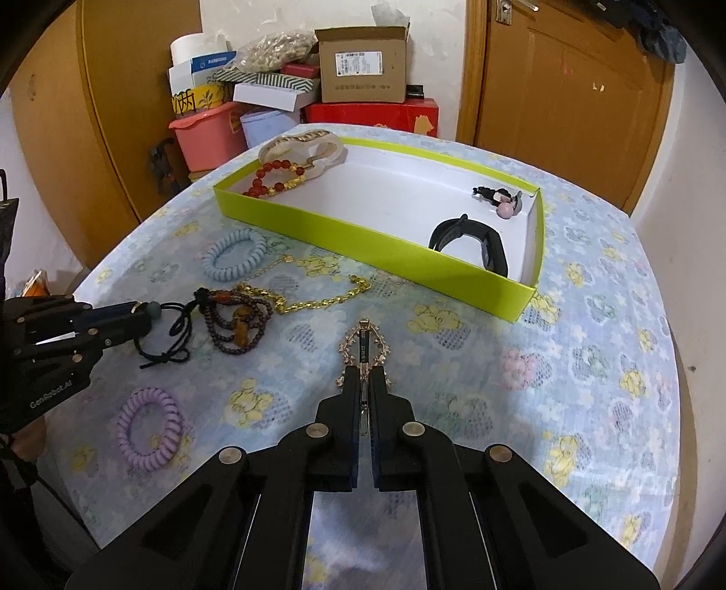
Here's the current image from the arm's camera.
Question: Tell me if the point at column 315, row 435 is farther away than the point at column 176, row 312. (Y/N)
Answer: N

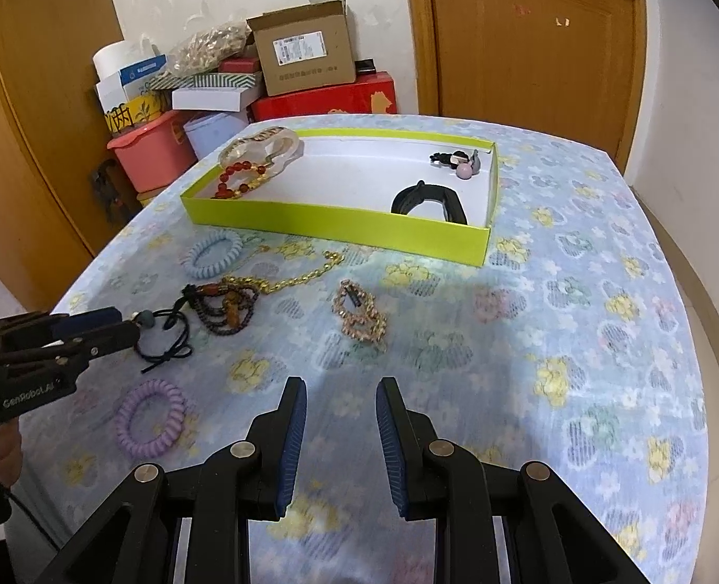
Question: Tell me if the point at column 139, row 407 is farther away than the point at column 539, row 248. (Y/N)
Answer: N

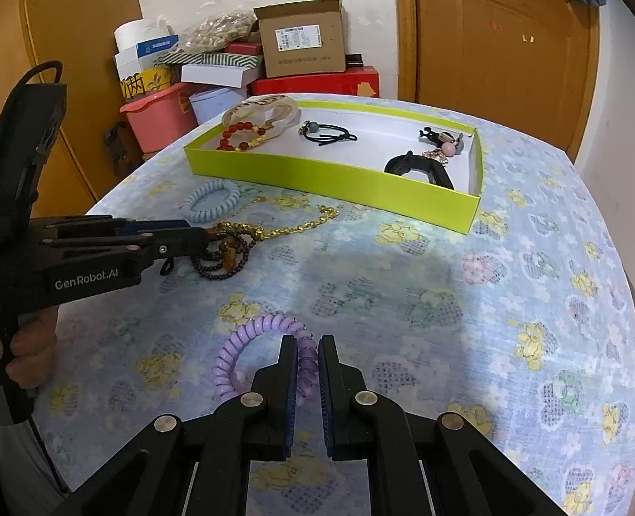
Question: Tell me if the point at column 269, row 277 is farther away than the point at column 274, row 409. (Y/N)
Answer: Y

